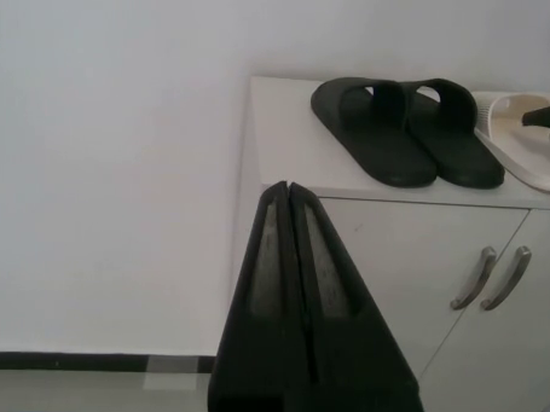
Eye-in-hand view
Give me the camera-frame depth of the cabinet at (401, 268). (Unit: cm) 37.5 cm
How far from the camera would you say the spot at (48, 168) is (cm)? 56.7 cm
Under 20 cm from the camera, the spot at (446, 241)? no
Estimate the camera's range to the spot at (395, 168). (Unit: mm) 328 mm
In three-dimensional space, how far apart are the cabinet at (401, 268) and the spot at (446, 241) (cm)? 4.7 cm
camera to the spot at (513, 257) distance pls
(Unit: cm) 38.7 cm
